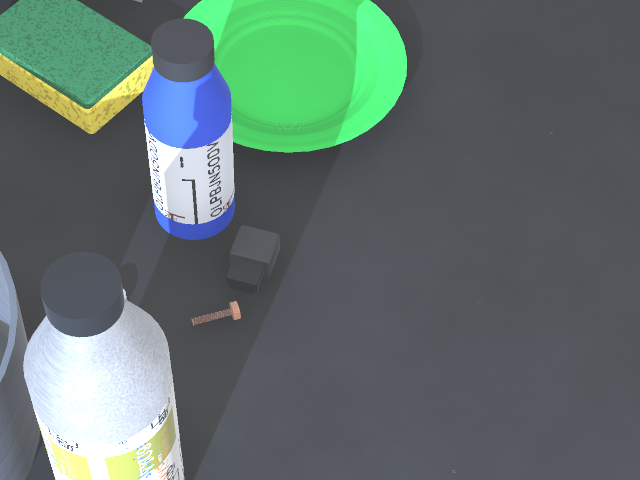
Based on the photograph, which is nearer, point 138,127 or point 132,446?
point 132,446

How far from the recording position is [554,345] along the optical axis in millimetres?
696

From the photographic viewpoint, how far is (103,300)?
487mm

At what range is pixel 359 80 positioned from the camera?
0.790m

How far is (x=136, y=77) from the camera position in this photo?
2.529 ft

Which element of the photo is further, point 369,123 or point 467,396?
point 369,123

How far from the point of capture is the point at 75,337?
0.497 metres

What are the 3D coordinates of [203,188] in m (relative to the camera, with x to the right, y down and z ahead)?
(-0.061, -0.027, 0.691)

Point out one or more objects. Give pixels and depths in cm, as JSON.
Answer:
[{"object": "plate", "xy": [304, 69], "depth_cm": 79.7}]

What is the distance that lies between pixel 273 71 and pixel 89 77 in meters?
0.112

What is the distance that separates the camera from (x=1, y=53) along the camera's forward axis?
0.768 meters

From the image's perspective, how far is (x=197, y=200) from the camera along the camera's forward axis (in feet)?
2.289

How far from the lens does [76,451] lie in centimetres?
54.2

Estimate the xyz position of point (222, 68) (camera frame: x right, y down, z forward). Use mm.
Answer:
(-59, -104, 795)

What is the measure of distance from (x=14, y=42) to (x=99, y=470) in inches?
12.34

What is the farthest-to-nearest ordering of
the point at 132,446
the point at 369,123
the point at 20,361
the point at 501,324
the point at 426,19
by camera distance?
1. the point at 426,19
2. the point at 369,123
3. the point at 501,324
4. the point at 20,361
5. the point at 132,446

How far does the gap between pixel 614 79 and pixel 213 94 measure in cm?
28.3

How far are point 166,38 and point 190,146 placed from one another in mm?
59
